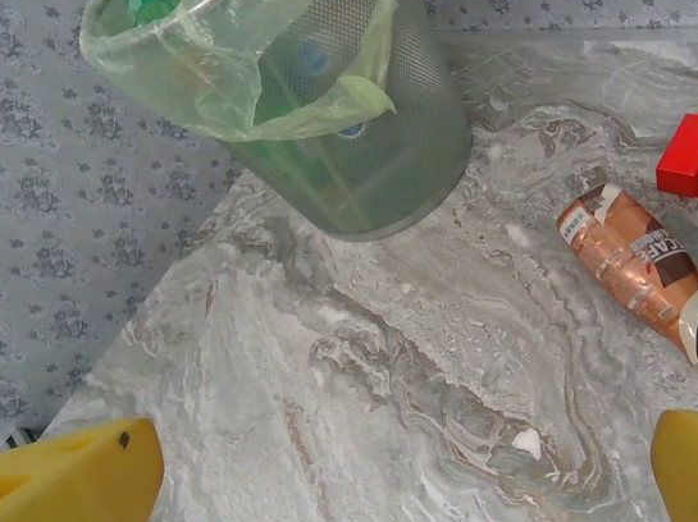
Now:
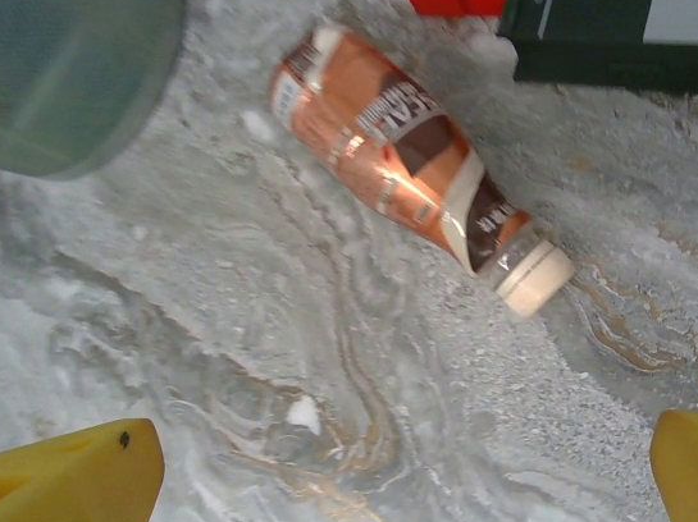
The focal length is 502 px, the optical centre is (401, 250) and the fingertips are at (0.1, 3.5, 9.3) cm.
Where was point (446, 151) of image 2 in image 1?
[686, 278]
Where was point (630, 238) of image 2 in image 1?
out of view
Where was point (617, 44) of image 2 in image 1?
out of view
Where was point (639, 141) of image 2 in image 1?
out of view
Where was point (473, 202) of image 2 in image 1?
out of view
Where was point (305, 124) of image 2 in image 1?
[585, 240]
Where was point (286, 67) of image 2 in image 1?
[580, 202]
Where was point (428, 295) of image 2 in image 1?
[646, 375]
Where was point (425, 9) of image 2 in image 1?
[666, 187]
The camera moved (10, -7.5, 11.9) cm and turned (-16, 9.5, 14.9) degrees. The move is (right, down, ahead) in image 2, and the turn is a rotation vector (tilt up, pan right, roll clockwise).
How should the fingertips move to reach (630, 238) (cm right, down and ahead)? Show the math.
In image 1: out of view, so can't triangulate
Depth ≈ 22.0 cm
Right of the camera = (x − centre x) × depth ÷ focal length = (630 − 401) × 22.0 ÷ 502 = 10.0 cm
Down from the camera = (y − centre y) × depth ÷ focal length = (238 − 250) × 22.0 ÷ 502 = -0.5 cm
Offset = (right, down, depth) − fingertips = (10.0, -0.5, 22.0) − (0.1, 3.5, 9.3) = (9.9, -4.0, 12.7) cm
Between the fingers? no
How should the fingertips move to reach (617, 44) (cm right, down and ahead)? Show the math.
In image 1: out of view, so can't triangulate
Depth ≈ 19.7 cm
Right of the camera ≈ 8.6 cm
Down from the camera ≈ -8.2 cm
Offset = (right, down, depth) − fingertips = (8.6, -8.2, 19.7) − (0.1, 3.5, 9.3) = (8.5, -11.7, 10.4) cm
Between the fingers? no
